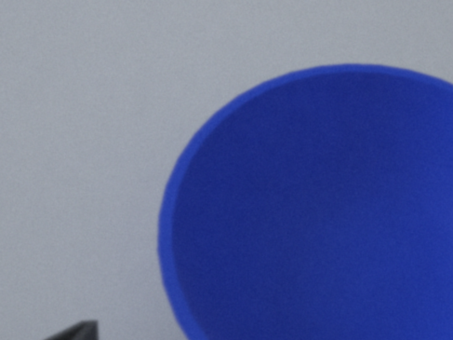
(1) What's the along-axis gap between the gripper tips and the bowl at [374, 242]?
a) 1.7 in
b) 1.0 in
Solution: b)
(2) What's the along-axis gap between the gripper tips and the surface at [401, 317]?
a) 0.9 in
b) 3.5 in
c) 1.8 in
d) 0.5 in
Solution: d)
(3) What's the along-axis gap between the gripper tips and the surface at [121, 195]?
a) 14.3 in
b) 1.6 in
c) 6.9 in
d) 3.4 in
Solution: b)
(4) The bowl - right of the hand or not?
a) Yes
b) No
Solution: a)
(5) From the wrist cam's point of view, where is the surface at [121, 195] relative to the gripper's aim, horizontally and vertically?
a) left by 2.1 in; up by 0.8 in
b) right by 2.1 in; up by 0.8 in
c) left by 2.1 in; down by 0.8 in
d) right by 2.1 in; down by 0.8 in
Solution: a)
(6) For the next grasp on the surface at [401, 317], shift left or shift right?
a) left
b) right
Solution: b)
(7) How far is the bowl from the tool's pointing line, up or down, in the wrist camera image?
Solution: up by 0.5 in
